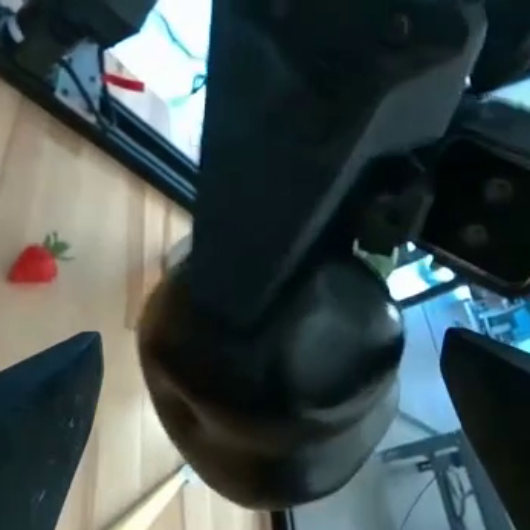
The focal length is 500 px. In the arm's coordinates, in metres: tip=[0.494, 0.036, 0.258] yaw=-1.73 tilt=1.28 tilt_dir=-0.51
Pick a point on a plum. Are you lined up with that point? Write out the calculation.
Plum: pixel (271, 367)
Spot straight below the gripper: (287, 356)
Error right in the image: about -0.016 m
Error up in the image: about -0.014 m
Image right, in the arm's axes = (cos(yaw), sin(yaw)) = (cos(-1.73), sin(-1.73)) = (-0.159, -0.987)
Image up, in the arm's axes = (-sin(yaw), cos(yaw)) = (0.987, -0.159)
Move = error right * image right + error up * image up = -0.016 * (-0.159, -0.987) + (-0.014) * (0.987, -0.159) = (-0.011, 0.018) m
Goal = tip + move = (0.494, 0.036) + (-0.011, 0.018) = (0.483, 0.054) m
Length of the move = sqrt((-0.011)^2 + 0.018^2) = 0.021 m
Lined up (within 0.02 m)? 0.021 >= 0.02, so no
